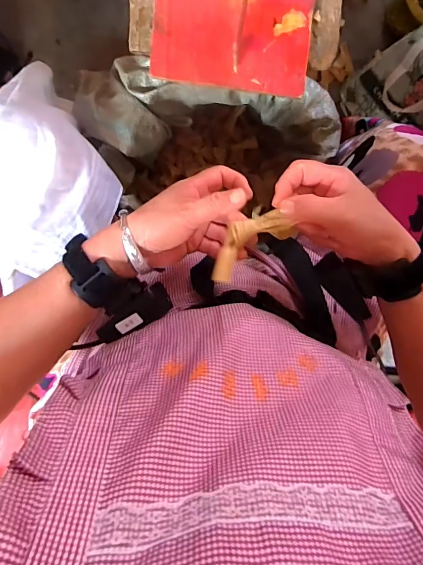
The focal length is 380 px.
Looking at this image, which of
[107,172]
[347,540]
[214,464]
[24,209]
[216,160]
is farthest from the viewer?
[216,160]

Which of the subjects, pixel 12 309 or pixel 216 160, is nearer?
pixel 12 309

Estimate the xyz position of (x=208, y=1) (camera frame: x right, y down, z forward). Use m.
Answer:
(-0.003, -0.294, 0.350)

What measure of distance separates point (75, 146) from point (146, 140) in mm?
92

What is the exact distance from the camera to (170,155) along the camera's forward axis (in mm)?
605

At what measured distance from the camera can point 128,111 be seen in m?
0.433

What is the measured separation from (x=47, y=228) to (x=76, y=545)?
27.7 cm

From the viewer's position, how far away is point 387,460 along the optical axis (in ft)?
0.873

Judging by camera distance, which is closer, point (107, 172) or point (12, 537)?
point (12, 537)

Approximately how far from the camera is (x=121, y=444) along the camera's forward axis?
25.7 cm

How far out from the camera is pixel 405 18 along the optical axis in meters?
0.738

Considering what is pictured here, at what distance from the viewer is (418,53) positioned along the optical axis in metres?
0.620

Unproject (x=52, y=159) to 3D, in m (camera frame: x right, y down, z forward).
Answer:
(-0.165, -0.131, 0.387)

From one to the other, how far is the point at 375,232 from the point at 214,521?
226 mm

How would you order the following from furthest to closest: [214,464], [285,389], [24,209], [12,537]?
[24,209] > [285,389] > [214,464] > [12,537]

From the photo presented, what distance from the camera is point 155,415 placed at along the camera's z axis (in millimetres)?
271

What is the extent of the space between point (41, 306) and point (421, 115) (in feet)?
2.364

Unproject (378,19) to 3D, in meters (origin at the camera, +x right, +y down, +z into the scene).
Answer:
(0.380, -0.597, 0.755)

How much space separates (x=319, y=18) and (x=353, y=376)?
366 mm

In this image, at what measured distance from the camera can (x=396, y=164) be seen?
1.335 feet

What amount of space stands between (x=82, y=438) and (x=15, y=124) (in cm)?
30.6

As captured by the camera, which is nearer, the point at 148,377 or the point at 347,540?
the point at 347,540

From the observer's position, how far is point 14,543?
0.199 metres
